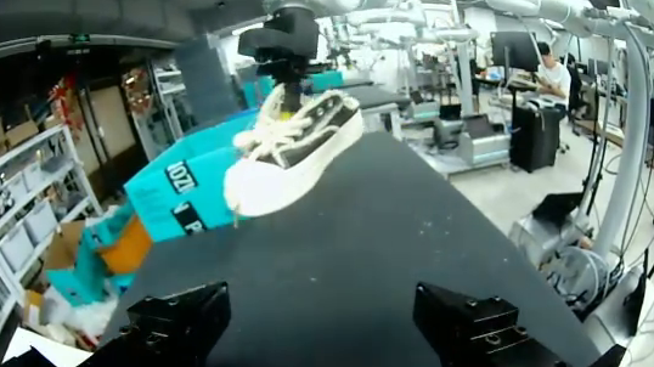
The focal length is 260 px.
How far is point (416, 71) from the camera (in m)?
3.396
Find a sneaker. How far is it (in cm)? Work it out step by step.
Pixel: (291, 151)
Opposite edges: (227, 203), (349, 96)
Apparent size = √((349 − 227)² + (203 − 96)²) = 162 px
Physical size ≈ 19.2 cm
Depth = focal length × physical size ÷ apparent size = 260 × 19.2 ÷ 162 = 30.8 cm
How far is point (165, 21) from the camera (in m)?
2.920
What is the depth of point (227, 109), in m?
1.722
